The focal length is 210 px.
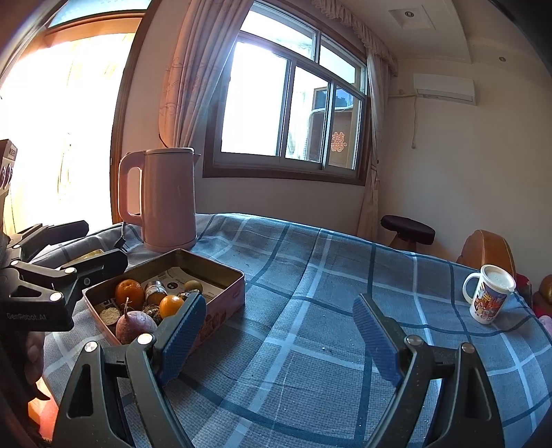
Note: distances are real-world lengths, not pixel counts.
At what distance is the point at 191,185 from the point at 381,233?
235.2cm

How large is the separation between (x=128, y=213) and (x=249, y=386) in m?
0.430

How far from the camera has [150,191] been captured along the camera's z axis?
386 millimetres

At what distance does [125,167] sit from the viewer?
1.143 ft

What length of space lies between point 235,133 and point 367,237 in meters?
1.866

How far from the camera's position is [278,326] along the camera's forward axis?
0.266 metres

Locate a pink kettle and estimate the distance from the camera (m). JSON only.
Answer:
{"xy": [162, 200], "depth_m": 0.399}

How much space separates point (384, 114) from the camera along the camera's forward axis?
2.094m

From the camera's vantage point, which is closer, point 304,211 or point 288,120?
point 288,120

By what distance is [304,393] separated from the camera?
0.171 m

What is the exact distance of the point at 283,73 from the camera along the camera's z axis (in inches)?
50.58

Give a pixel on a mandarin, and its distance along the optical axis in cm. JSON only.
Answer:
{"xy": [128, 293], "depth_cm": 22.6}

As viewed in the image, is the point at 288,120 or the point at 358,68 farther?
the point at 358,68

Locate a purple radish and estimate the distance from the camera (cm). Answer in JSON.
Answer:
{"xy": [135, 326], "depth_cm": 15.0}

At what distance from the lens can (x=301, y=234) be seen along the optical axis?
481 millimetres

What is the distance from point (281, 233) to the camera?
0.489m

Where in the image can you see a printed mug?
(488, 298)

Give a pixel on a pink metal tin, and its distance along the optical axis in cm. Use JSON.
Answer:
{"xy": [228, 293], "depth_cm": 26.1}

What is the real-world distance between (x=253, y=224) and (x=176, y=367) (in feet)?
1.481

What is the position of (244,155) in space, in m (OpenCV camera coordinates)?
(-0.225, -0.541, 1.315)

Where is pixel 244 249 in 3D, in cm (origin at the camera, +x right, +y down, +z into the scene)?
(-7.4, 2.6, 46.1)
